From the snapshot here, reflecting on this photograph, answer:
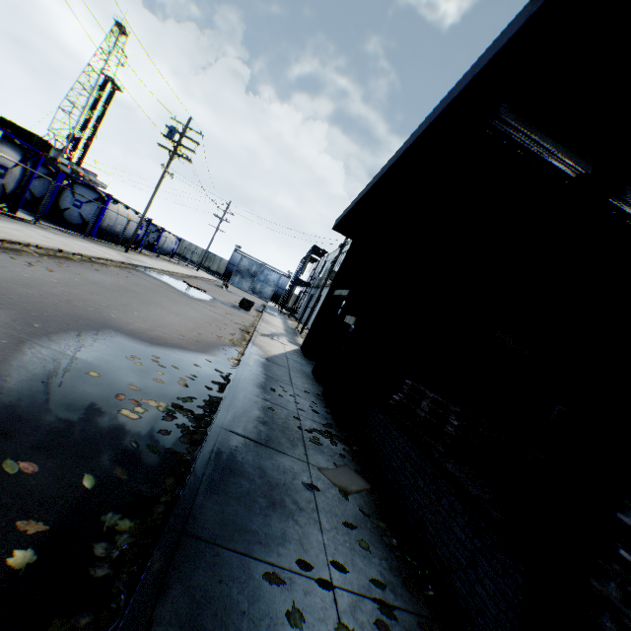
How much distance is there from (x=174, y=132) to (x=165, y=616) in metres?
24.5

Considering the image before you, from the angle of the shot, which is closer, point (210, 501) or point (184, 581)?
point (184, 581)

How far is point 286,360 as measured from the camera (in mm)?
11289

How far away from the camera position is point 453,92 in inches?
182

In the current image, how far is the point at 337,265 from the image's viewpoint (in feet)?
108

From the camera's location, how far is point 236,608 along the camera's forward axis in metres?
2.11

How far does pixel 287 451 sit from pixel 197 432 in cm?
130

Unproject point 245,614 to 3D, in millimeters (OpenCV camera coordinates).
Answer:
(-464, 1997, 2105)

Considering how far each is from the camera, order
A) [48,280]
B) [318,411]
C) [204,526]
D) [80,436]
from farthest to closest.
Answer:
[48,280] > [318,411] > [80,436] > [204,526]

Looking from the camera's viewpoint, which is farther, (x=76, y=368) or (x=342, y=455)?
(x=342, y=455)

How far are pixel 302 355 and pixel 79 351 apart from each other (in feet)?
31.9

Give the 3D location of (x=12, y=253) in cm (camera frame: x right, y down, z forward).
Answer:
(-832, -169, 866)

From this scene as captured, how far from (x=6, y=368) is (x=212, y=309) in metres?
12.7

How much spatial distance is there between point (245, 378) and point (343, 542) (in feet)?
14.2

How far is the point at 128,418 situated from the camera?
394cm

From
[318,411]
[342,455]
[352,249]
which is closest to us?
[342,455]

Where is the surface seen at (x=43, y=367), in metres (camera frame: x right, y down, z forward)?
(-3.57, 0.68, 4.14)

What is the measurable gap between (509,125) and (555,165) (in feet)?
3.05

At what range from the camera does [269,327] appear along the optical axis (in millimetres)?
18438

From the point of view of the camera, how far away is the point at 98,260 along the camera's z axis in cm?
1388

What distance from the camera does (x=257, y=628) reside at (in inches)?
81.0

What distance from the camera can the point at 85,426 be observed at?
3.44 m

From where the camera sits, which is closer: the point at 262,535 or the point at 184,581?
the point at 184,581
